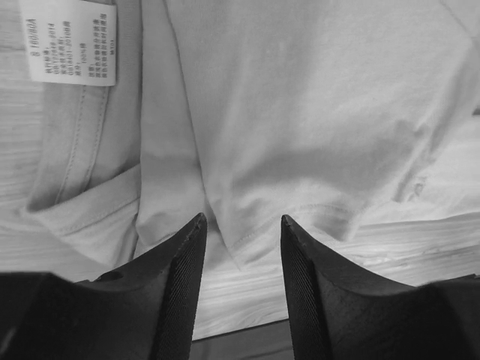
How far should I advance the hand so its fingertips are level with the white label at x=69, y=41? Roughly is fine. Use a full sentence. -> Depth-wise, along the approach, the white label at x=69, y=41 lies in front of the fingers by 1 inch.
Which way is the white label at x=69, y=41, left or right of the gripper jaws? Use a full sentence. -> To reach the white label at x=69, y=41, the hand has to go left.
